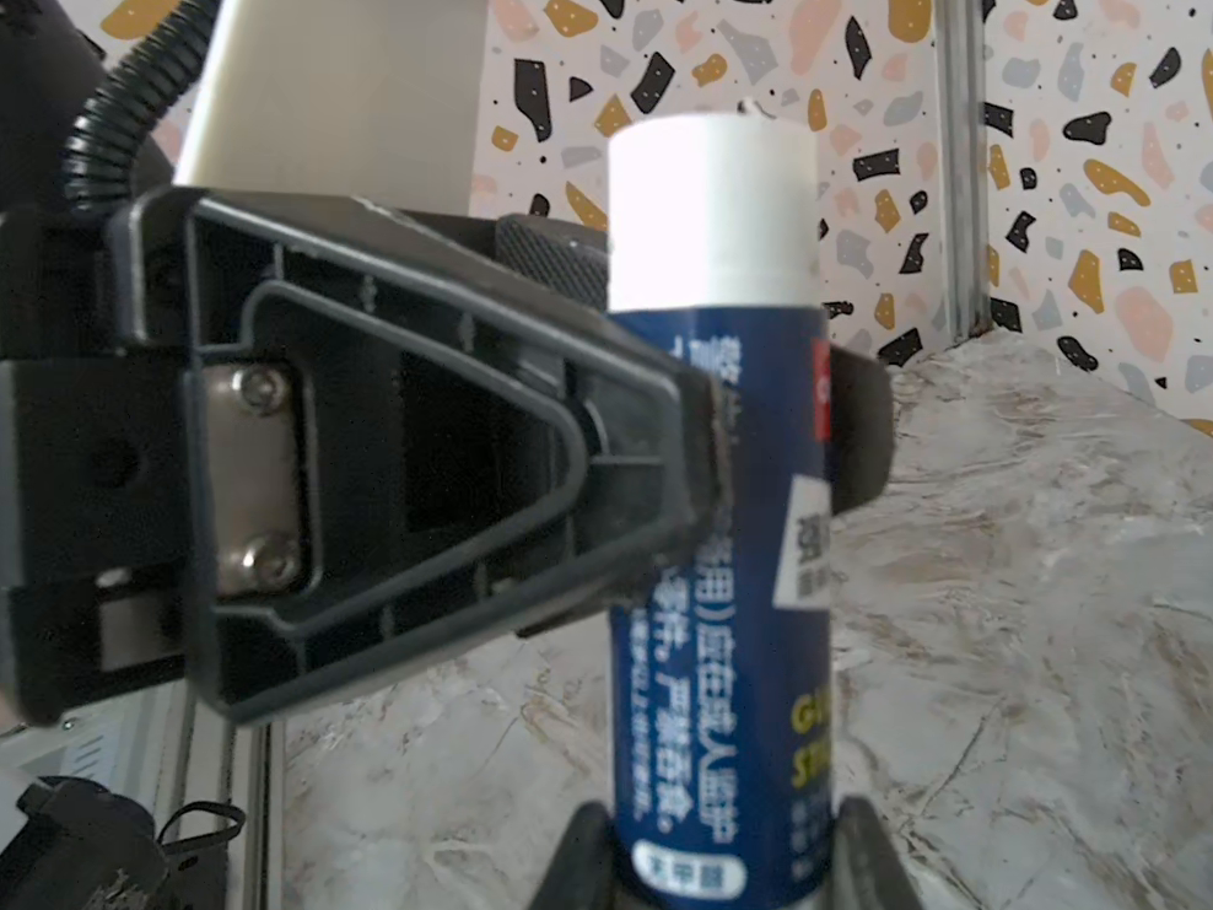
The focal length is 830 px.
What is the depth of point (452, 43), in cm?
14.8
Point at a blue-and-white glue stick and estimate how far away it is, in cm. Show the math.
Position in the image: (721, 657)
Edge pixels: (650, 593), (827, 591)
Size in pixels = √((827 - 650)² + (593 - 591)²) = 177 px
Physical size ≈ 1.8 cm
Distance from the camera = focal length · physical size / size in pixels = 830 · 1.8 / 177 = 8.4 cm
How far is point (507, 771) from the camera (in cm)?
51.3
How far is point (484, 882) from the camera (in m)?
0.456
